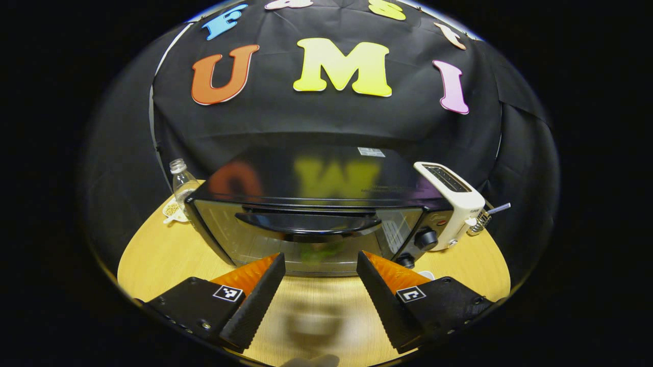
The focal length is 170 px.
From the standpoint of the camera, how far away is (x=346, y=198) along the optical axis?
0.487 feet

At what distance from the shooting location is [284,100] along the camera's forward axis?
1.436 ft

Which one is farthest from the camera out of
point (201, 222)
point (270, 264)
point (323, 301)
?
point (323, 301)

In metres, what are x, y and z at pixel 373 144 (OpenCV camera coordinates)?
(0.159, -0.164, 0.506)

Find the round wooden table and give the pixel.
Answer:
[153,255]

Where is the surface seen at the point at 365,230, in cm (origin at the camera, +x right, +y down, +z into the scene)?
(3.3, 4.0, 12.8)

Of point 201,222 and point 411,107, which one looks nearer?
point 201,222

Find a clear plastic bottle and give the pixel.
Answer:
(182, 184)

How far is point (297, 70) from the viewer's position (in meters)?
0.385

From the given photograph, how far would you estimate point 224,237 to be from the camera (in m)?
0.170

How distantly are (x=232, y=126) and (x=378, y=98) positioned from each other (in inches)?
19.84

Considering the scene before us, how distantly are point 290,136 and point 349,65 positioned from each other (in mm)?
341

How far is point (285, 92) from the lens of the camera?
423 mm

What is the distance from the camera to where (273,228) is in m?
0.121

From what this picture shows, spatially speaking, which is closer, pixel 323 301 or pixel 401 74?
pixel 323 301

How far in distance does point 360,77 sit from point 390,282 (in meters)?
0.574

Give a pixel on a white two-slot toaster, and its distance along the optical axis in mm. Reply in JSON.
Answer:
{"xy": [465, 203], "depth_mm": 195}

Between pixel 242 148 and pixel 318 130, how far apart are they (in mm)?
276

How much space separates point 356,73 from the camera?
1.291ft

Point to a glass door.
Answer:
(311, 224)

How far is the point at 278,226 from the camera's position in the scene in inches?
4.81
